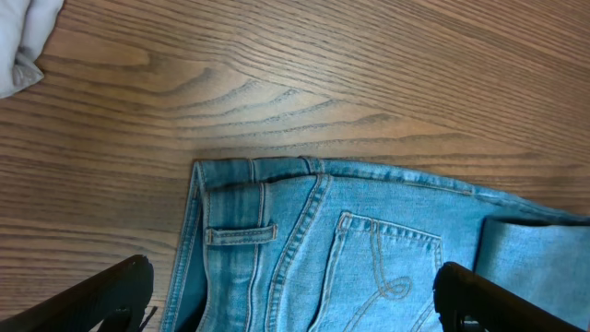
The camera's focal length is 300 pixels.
Question: Along the horizontal axis, is the gripper to the left of the pocket at (385, 257)?
(a) No (b) Yes
Answer: (b) Yes

Question: Left or right: which lateral move takes the gripper away from the denim at (320, 238)?
(a) left (b) right
Answer: (a) left

Question: Moving the gripper 300 mm ahead, are its fingertips carried past the pocket at (385, 257)?
(a) No (b) Yes
Answer: (b) Yes

